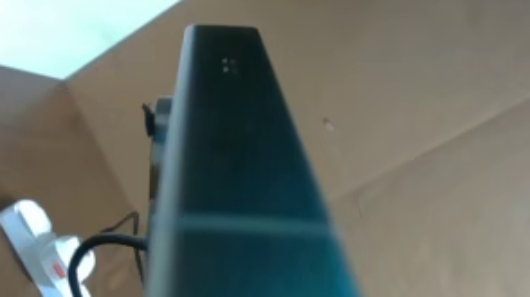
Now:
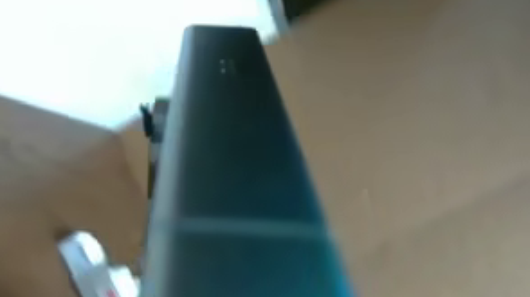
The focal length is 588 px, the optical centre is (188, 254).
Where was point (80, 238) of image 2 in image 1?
[21, 207]
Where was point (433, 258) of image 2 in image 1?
[410, 205]
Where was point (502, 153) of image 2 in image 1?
[482, 90]
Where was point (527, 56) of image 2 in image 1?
out of view
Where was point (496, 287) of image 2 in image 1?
[476, 233]
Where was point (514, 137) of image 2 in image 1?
[495, 71]
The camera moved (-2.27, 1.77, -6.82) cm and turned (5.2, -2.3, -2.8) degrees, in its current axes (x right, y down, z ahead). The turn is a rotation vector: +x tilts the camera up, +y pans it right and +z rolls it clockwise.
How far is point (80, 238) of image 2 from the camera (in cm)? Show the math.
In image 1: (21, 207)
Lens distortion: small
Corrected for the turn = (21, 207) rotated by (-5.2, 2.3, 2.8) degrees = (48, 253)
Shift in x = 48 - 80 = -32 px
Pixels from centre = 48 - 188 = -140 px
Depth = (focal length · move right - pixels from centre · move ahead) / shift = (588 · (-2.27) - (-140) · (-6.82)) / (-32) = (-1334.76 - 954.8) / (-32) = -2289.56 / (-32) = 71.5 cm
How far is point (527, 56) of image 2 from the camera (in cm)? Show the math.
In image 1: out of view, so can't triangulate
Depth ≈ 90.6 cm
